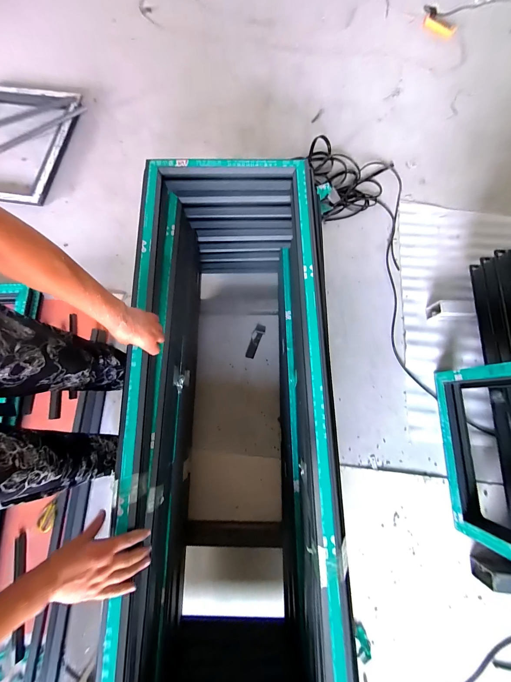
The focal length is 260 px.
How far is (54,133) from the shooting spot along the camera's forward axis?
1.48m

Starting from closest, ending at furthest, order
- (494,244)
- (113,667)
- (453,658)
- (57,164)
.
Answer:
(113,667) < (453,658) < (494,244) < (57,164)

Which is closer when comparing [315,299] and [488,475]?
[315,299]

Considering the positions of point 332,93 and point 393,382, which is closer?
point 393,382

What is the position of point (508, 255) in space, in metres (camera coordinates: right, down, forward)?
(0.949, -0.322, 0.986)

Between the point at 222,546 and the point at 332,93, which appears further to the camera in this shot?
the point at 332,93

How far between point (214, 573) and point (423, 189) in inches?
78.26

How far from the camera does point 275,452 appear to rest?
1096 mm

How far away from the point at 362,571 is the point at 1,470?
1.21 metres

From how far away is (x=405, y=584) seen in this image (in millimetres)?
977

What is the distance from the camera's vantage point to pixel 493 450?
3.490 ft

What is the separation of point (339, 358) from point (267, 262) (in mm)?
543

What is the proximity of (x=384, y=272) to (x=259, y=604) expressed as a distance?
144.4 cm

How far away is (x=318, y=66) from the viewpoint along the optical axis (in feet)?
5.22

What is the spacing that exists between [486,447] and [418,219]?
3.544ft

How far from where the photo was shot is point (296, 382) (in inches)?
34.70

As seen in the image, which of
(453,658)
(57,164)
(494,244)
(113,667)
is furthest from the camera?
(57,164)

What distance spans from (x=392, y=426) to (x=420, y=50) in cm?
218.7

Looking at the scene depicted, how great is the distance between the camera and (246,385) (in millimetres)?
1180

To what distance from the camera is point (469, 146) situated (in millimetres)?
1398

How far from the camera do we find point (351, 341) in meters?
1.22

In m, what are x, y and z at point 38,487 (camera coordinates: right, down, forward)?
(-0.493, 0.334, 0.599)

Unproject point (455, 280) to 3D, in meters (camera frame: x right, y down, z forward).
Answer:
(0.938, -0.285, 1.236)
